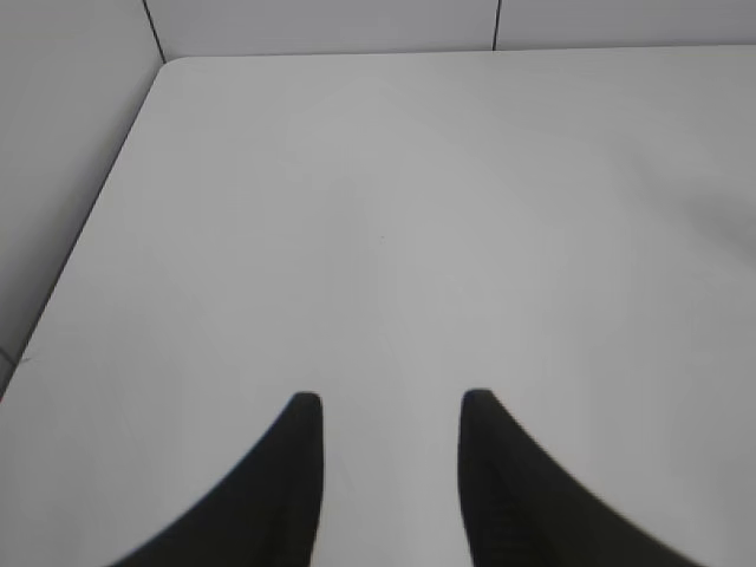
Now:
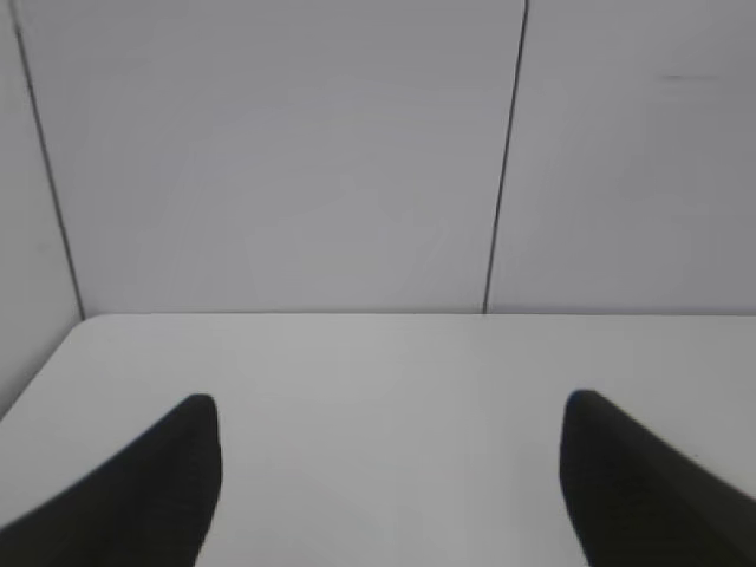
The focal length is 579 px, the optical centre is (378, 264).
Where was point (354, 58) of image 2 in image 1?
out of view
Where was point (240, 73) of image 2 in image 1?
out of view
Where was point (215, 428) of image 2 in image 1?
on the gripper
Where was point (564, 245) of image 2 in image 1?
out of view
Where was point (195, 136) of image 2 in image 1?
out of view
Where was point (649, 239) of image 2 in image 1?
out of view
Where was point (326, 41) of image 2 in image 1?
out of view
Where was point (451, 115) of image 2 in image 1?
out of view
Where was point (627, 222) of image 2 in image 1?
out of view
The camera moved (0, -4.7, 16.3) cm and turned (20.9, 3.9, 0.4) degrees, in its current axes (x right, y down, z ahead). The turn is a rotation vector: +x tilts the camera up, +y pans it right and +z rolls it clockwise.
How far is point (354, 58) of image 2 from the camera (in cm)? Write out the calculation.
Same point in image 1: out of view, so can't triangulate
Depth ≈ 47.7 cm
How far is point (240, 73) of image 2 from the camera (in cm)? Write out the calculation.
Same point in image 1: out of view, so can't triangulate
Depth ≈ 48.1 cm
